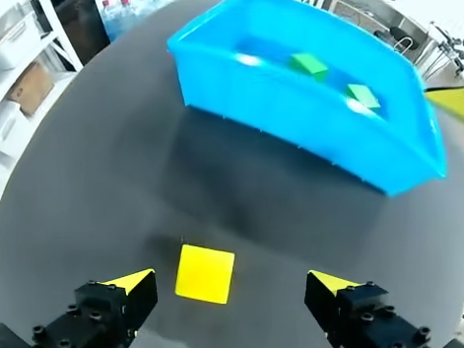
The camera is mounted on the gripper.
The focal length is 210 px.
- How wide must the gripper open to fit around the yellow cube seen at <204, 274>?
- About 30 mm.
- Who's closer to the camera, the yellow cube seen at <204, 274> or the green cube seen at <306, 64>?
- The yellow cube.
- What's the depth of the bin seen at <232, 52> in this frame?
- About 104 mm.
